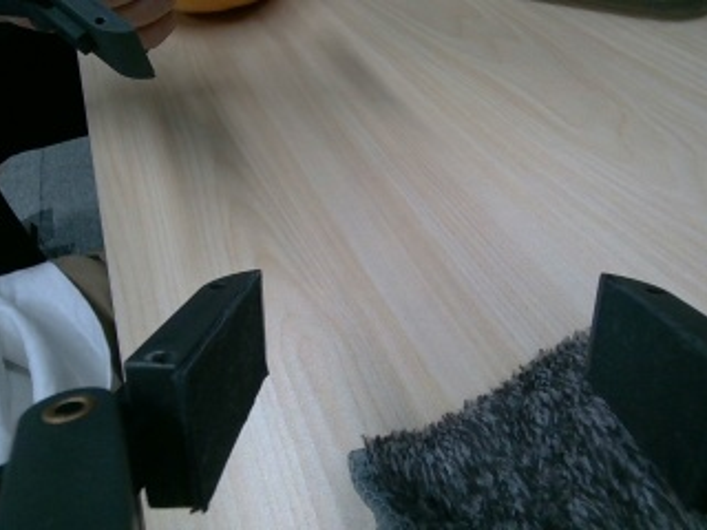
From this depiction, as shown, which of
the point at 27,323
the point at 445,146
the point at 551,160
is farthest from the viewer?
the point at 27,323

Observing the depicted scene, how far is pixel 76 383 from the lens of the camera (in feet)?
0.932

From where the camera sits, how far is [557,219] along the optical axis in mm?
194

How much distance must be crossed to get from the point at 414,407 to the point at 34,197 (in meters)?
1.720

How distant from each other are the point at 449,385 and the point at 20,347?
254 millimetres

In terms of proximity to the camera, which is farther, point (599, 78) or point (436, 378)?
point (599, 78)

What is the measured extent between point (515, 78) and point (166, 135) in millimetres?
208

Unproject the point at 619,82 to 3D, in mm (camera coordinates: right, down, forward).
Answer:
(137, -94, 238)

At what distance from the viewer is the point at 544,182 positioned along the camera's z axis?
208 millimetres

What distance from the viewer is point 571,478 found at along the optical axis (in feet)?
0.388

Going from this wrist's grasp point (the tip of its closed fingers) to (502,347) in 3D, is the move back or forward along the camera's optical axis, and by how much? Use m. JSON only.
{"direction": "forward", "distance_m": 0.055}

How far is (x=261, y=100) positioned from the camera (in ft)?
0.985

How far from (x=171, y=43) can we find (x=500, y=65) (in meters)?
0.255

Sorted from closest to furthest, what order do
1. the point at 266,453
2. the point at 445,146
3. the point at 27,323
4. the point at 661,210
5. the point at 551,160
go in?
1. the point at 266,453
2. the point at 661,210
3. the point at 551,160
4. the point at 445,146
5. the point at 27,323

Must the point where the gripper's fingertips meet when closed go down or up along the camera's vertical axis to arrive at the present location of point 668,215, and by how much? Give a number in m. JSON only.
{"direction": "up", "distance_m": 0.026}

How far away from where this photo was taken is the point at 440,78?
10.77 inches

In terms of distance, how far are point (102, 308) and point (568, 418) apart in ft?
0.996

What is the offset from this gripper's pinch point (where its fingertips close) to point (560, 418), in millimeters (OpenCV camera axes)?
(42, 36, 18)

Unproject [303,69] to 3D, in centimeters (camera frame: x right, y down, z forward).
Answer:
(-3.2, -12.6, 31.2)

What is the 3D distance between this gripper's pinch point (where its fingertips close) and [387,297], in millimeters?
79

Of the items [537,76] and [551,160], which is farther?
[537,76]

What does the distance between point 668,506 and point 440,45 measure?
270mm

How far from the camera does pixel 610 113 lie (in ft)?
0.739

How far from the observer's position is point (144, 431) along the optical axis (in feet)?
0.209

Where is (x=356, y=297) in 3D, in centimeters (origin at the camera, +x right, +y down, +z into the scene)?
(0.2, 1.3, 19.4)

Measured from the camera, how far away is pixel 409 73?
0.282m

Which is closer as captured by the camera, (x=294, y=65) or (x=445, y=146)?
(x=445, y=146)
